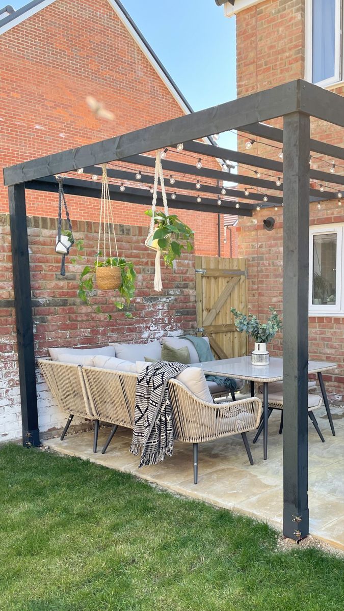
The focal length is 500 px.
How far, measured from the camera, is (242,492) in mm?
3426

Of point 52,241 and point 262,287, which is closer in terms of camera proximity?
point 52,241

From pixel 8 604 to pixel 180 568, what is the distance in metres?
0.83

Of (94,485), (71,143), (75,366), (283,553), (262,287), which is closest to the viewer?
(283,553)

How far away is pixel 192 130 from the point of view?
10.0ft

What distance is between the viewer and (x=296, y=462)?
2697mm

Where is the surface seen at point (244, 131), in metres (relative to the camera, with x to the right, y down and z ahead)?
(0.48, -1.15, 3.28)

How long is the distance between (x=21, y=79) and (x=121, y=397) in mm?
8416

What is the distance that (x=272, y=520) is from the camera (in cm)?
297

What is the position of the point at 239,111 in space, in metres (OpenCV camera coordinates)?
(0.38, -1.11, 2.83)

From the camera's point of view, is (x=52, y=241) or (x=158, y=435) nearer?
(x=158, y=435)

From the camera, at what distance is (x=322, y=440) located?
458cm

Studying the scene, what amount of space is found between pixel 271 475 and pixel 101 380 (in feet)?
5.07

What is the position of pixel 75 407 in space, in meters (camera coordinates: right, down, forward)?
(-0.90, 0.95, 4.63)

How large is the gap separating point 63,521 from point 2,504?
56cm

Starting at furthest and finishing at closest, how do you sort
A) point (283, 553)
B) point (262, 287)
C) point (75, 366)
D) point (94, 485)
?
1. point (262, 287)
2. point (75, 366)
3. point (94, 485)
4. point (283, 553)

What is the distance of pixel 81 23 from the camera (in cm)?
1100

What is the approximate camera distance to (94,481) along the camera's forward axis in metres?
3.72

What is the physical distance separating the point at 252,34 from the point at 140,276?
3819 mm

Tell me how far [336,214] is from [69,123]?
22.8 feet

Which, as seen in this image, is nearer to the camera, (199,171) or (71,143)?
(199,171)

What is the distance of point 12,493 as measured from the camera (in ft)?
11.6

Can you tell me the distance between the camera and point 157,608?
2.24 metres
